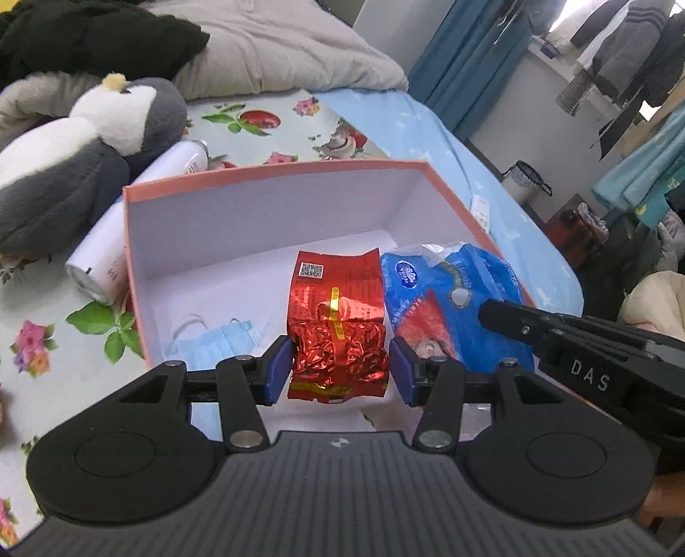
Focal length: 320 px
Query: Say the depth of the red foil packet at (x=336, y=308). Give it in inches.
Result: Approximately 6.6 in.
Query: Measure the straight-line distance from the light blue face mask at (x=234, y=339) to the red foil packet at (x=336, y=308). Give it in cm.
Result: It's about 14.6 cm.
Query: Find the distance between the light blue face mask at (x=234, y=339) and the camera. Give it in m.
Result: Roughly 0.271 m from the viewpoint.
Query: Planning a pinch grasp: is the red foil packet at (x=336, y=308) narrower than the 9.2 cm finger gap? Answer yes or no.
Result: Yes.
